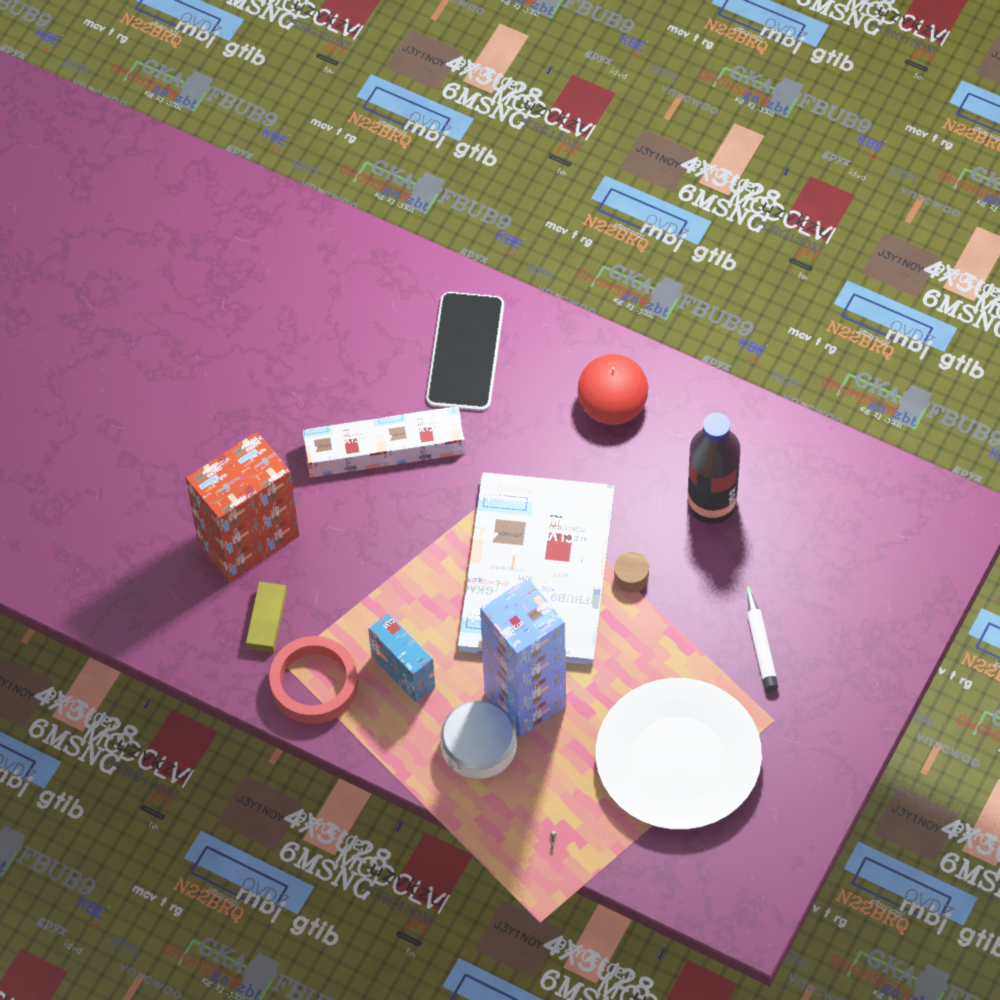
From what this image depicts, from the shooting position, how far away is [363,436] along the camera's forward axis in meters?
4.467

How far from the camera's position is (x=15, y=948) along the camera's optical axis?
16.205ft

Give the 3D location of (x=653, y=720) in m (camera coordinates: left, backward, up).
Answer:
(-0.174, -4.317, -0.249)

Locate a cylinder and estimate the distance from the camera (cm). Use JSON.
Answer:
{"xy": [631, 572], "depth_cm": 438.5}

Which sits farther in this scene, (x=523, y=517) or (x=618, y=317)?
(x=618, y=317)

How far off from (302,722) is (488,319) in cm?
56.8

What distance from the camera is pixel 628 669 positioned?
435.4cm

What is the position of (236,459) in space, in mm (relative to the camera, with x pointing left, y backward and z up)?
(298, -4317, 46)

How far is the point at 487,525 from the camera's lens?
4.429 metres

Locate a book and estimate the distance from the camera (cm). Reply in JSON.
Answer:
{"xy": [542, 549], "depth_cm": 441.2}

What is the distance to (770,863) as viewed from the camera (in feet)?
13.902

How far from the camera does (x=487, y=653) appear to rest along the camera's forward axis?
423.5 centimetres

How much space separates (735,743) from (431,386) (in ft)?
1.917

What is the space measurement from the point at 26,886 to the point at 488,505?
3.119ft

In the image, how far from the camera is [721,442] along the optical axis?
169.61 inches

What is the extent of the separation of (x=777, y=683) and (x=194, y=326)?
839mm

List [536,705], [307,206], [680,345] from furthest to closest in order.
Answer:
[680,345] > [307,206] > [536,705]

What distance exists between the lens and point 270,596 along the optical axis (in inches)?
172.84
